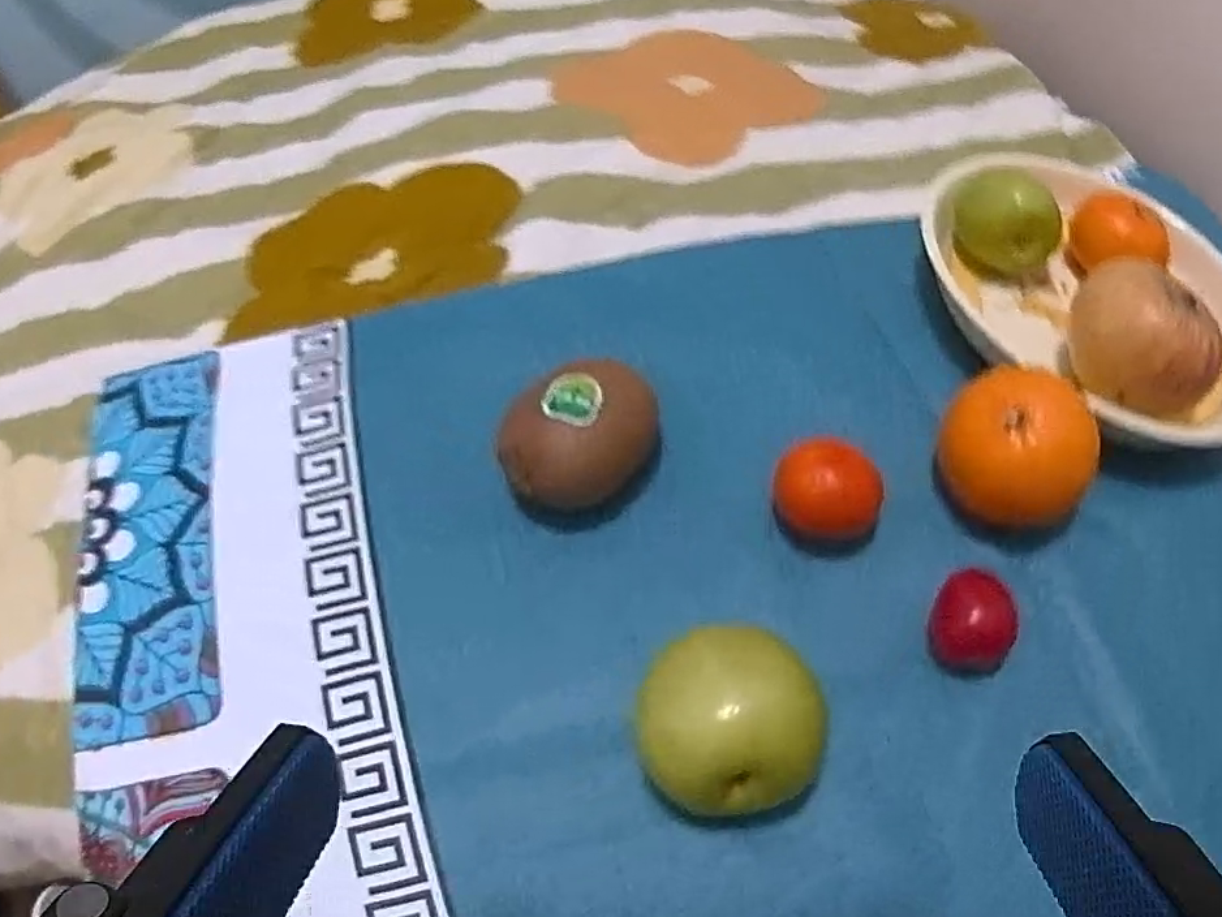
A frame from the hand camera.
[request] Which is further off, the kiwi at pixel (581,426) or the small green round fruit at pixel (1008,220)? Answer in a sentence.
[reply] That's the small green round fruit.
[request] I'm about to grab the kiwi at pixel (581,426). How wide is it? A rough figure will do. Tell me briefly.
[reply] Looks like 6 centimeters.
